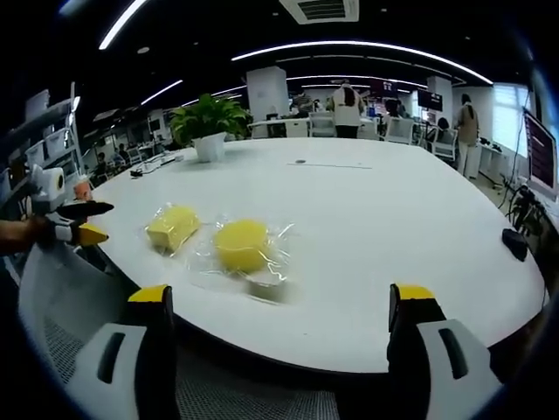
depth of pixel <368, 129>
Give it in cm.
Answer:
~265.7 cm
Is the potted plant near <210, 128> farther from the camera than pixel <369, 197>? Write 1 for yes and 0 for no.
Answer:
1
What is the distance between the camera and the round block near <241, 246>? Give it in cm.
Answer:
~22.6 cm
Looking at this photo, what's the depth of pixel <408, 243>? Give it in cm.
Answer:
~23.9 cm
